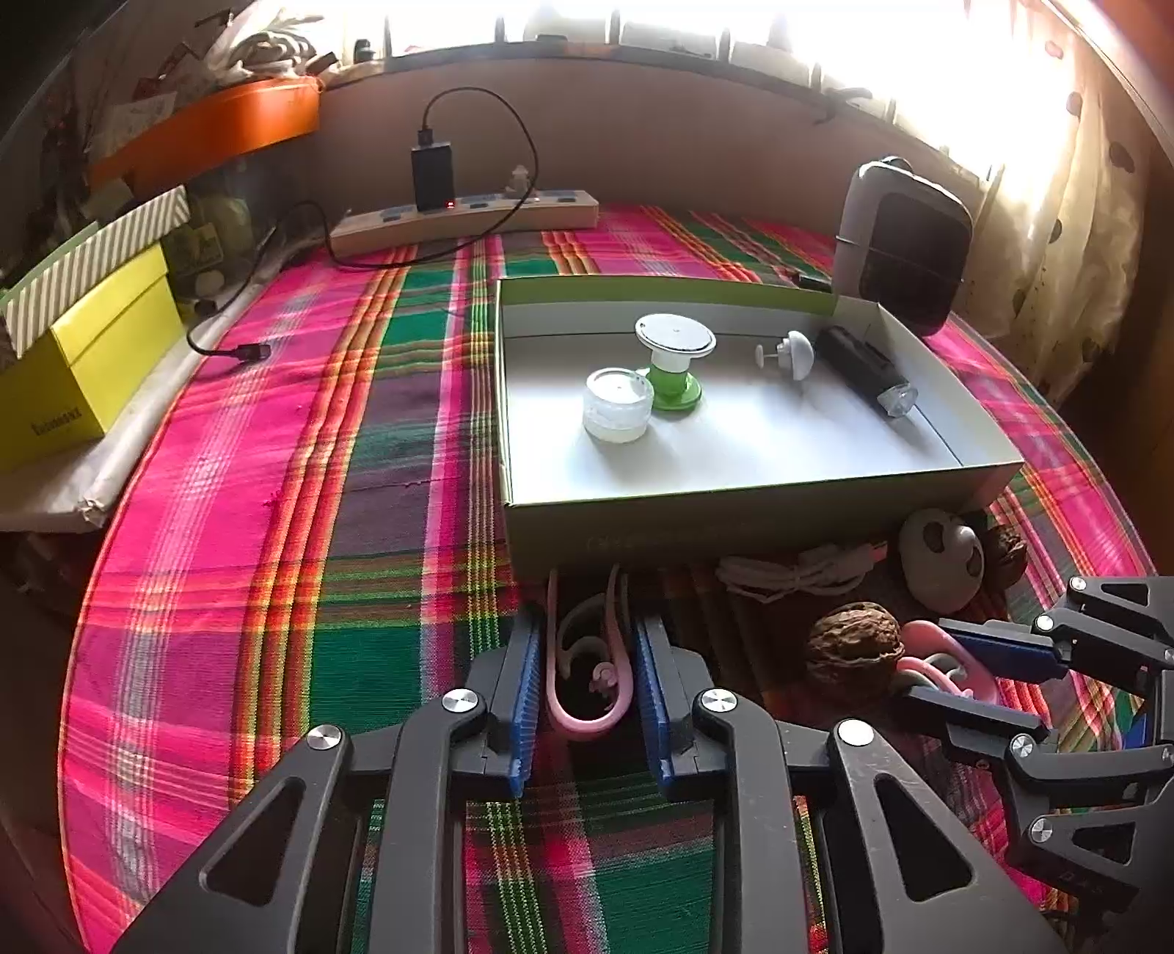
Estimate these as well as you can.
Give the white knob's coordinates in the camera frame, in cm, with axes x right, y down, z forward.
10.2, -7.2, 20.0
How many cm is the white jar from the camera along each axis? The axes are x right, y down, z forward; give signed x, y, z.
1.2, -3.5, 16.4
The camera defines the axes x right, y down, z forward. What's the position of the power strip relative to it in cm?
-10.3, -25.1, 33.9
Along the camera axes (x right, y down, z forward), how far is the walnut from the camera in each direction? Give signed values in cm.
7.1, 3.9, 10.2
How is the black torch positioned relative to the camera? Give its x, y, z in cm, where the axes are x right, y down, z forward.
15.1, -6.9, 20.5
